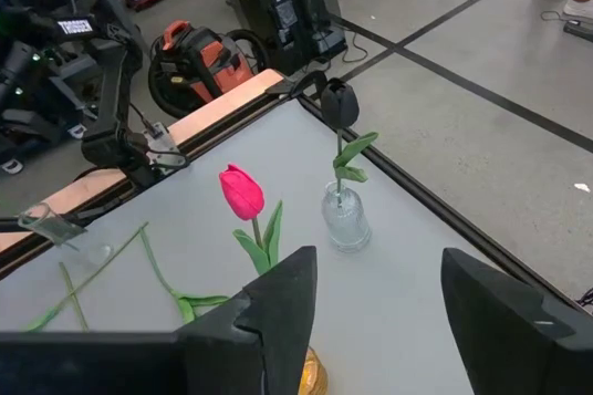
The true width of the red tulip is 0.026 m.
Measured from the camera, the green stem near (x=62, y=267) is 0.658 m away.
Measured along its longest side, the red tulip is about 0.046 m.
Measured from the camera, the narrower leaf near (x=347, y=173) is 0.401 m away.
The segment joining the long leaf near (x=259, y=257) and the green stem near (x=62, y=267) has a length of 0.582 m.
